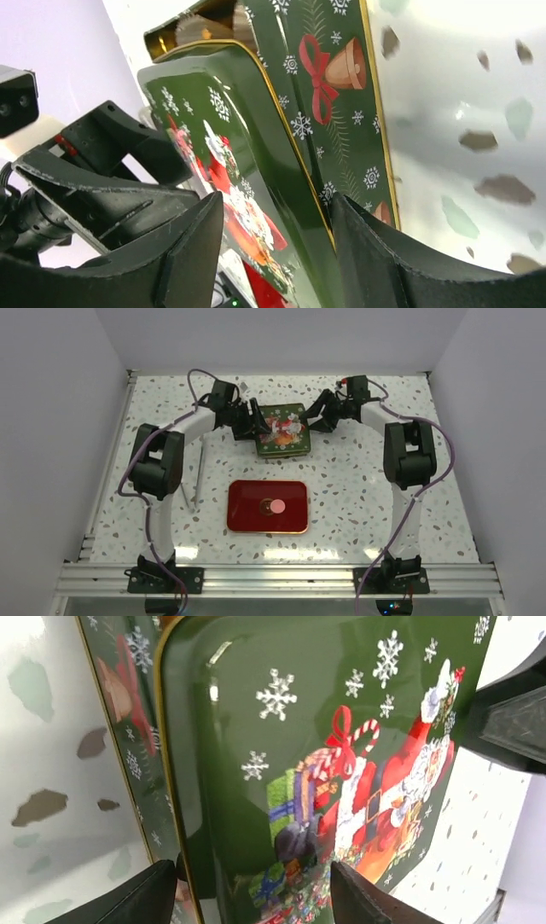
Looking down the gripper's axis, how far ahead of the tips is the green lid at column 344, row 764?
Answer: 0.016 meters
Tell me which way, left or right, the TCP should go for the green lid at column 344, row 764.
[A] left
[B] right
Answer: B
